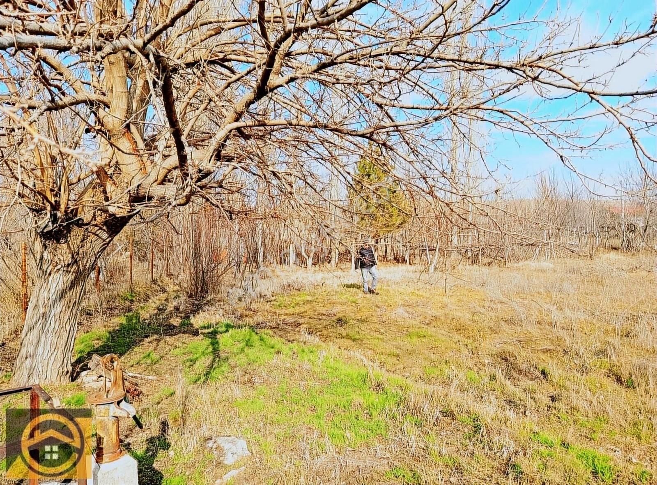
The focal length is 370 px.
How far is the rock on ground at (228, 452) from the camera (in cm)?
316.4
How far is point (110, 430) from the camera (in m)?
1.991
